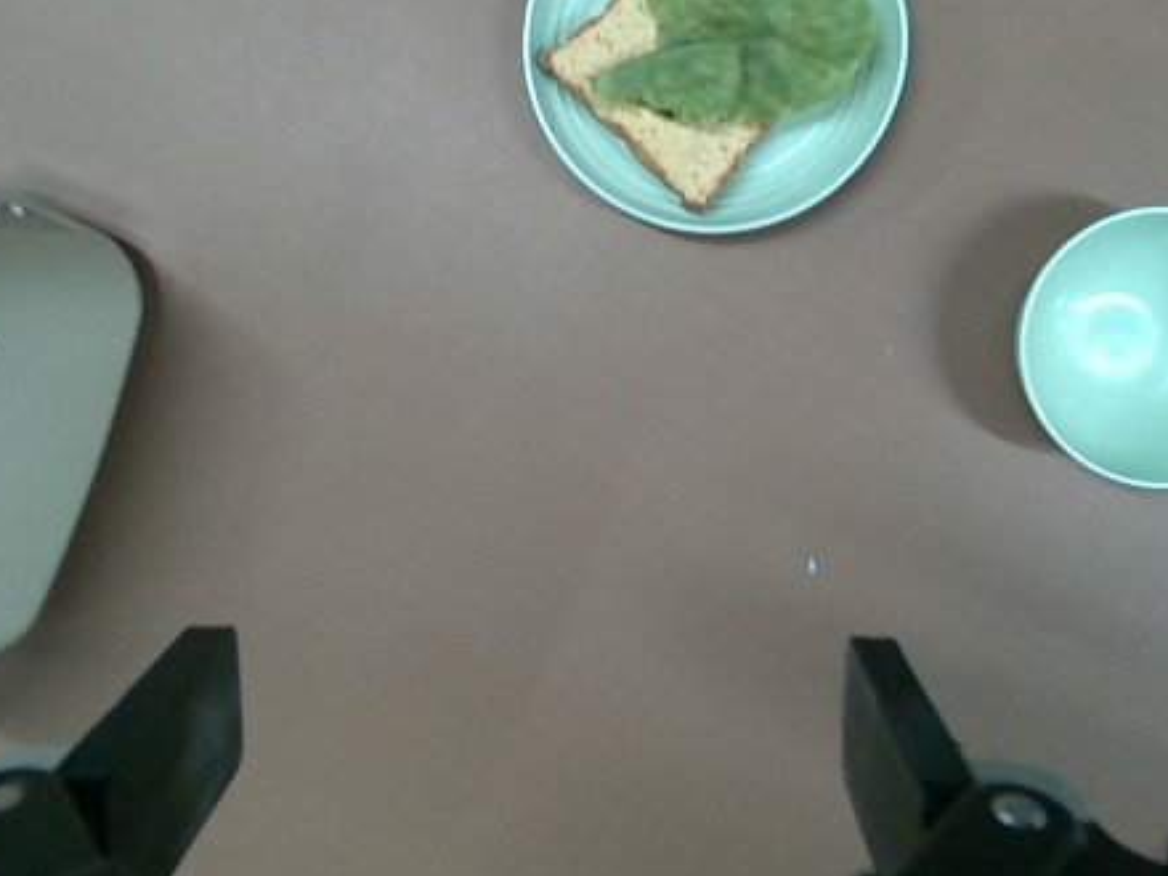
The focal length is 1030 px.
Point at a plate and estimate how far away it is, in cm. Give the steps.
Position in the image: (803, 160)
Edges: (524, 42), (906, 42)
Size in pixels = 906 - 524 = 382 px
Physical size ≈ 20.1 cm
Distance = focal length · physical size / size in pixels = 1030 · 20.1 / 382 = 54.2 cm
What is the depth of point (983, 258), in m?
0.548
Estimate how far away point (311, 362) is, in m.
0.572
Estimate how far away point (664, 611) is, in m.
0.558
